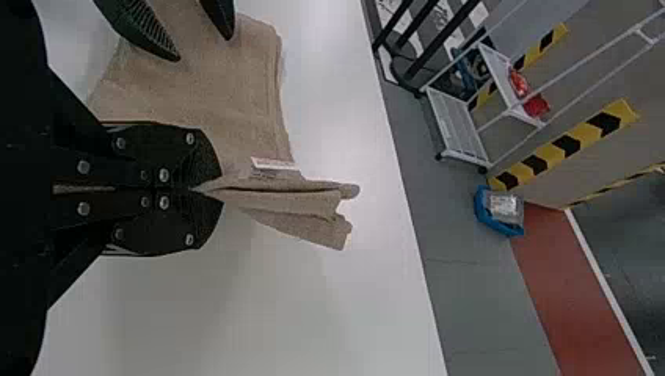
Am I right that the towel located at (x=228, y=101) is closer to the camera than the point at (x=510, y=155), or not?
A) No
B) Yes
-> B) Yes
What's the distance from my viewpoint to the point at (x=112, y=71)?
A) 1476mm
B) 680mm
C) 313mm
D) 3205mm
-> C) 313mm
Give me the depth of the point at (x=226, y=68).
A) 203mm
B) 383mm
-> B) 383mm
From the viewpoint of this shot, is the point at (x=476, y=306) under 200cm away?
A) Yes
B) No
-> A) Yes
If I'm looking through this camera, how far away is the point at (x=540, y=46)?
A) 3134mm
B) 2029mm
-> B) 2029mm
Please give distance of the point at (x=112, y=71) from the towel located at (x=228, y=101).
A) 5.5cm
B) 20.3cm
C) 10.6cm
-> C) 10.6cm
